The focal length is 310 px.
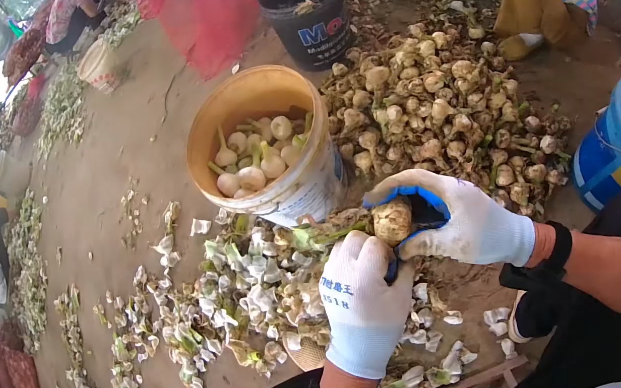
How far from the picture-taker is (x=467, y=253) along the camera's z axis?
0.254m

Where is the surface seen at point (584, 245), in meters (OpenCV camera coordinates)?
(0.266, 0.058, 0.218)

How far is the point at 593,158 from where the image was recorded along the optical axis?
1.885 feet

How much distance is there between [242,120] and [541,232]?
0.727 meters

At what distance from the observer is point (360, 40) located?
3.418 ft

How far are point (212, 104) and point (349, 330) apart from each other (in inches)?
23.90

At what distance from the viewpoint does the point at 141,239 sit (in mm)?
1168

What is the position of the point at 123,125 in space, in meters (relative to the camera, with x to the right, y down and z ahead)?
(-1.044, -0.334, 1.441)

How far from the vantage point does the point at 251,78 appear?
714 mm

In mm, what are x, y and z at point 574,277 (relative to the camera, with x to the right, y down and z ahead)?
(263, 94, 228)

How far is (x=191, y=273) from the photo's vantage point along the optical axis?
104.9cm

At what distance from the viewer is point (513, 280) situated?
0.977ft

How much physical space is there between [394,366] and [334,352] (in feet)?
1.795

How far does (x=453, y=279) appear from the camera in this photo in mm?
745

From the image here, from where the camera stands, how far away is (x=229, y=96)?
0.725m

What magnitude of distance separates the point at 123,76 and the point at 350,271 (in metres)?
2.082

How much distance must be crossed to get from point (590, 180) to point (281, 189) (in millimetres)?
823
